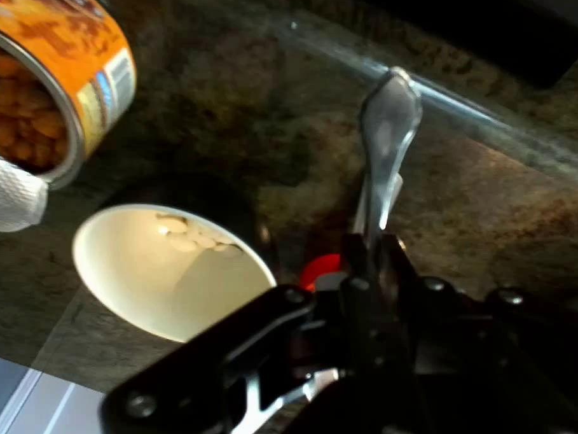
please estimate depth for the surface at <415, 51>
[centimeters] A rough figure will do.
38 cm

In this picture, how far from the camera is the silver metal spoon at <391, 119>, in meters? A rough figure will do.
0.15 m

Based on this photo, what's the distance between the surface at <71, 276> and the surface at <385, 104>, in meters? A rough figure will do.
0.32 m

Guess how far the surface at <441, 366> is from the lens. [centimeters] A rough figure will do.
11 cm

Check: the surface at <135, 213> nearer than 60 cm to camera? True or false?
true

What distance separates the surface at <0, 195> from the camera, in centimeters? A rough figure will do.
22 cm

